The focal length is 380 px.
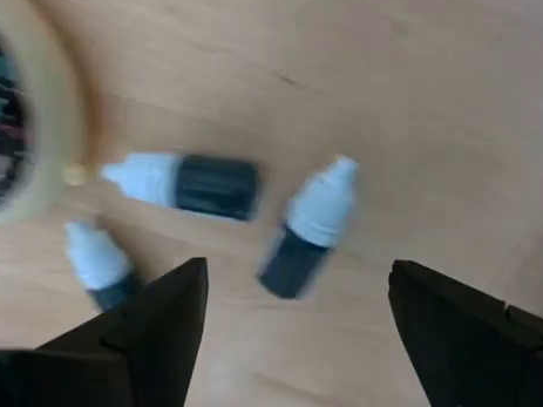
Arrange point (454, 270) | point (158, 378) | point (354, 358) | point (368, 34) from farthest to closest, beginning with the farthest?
point (354, 358) > point (454, 270) > point (368, 34) > point (158, 378)

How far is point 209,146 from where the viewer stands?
5.06 inches

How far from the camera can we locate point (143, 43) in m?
0.116

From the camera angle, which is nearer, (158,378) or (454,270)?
(158,378)

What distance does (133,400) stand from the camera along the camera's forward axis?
60 millimetres

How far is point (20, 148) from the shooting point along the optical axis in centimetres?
11.1

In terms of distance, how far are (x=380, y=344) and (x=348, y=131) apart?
3.68 inches

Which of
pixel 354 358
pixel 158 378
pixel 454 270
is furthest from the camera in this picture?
pixel 354 358

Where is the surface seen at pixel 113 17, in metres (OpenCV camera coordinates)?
(-0.048, -0.057, 0.113)

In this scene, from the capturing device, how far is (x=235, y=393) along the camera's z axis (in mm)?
193

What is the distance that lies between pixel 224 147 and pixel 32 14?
6.8 cm

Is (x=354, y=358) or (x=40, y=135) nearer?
(x=40, y=135)

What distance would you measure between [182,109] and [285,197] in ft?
0.150

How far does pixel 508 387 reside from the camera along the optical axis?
6.2 cm

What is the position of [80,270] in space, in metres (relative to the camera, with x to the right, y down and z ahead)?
(-0.074, 0.026, 0.143)

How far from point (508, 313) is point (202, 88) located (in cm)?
10.0

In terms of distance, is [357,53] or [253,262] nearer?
[357,53]

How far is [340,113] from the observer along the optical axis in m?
0.115

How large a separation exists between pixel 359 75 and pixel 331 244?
53 millimetres

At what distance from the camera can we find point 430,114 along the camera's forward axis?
0.111 m

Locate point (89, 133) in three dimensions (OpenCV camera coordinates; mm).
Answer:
(-65, -25, 133)

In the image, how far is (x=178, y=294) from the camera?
0.079 meters

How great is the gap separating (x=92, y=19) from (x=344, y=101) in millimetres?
82
